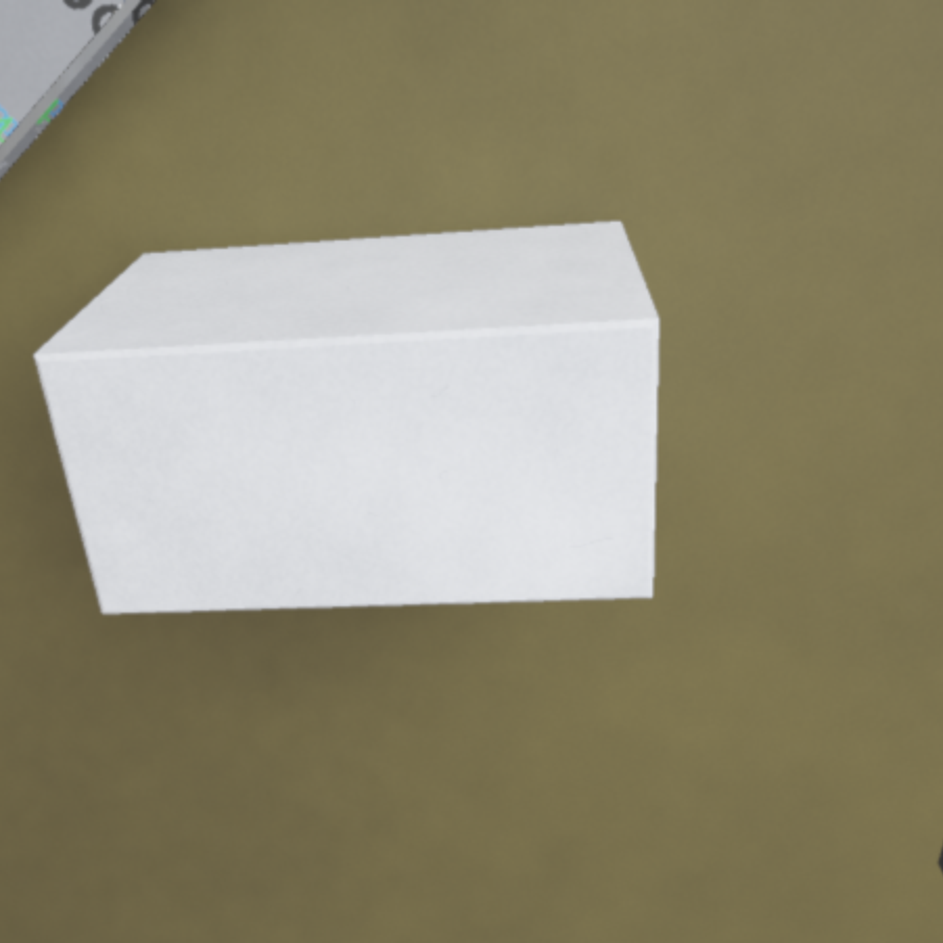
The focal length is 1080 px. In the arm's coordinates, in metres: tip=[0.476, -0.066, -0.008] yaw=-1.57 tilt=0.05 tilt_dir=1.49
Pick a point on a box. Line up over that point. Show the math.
Box: pixel (364, 423)
Going straight down, the gripper lands at: (463, 523)
Offset right in the picture ≈ -0.013 m
Offset up in the picture ≈ 0.015 m
Picture right, in the arm's axes = (cos(yaw), sin(yaw)) = (cos(-1.57), sin(-1.57)) = (0.001, -1.000)
Picture up, in the arm's axes = (-sin(yaw), cos(yaw)) = (1.000, 0.001)
Move = offset right * picture right + offset up * picture up = -0.013 * (0.001, -1.000) + 0.015 * (1.000, 0.001) = (0.015, 0.013) m
Goal = tip + move = (0.476, -0.066) + (0.015, 0.013) = (0.491, -0.053) m
Length of the move = sqrt(0.015^2 + 0.013^2) = 0.01985 m
Lined up to begin with (within 0.02 m)? 0.01985 < 0.02, so yes
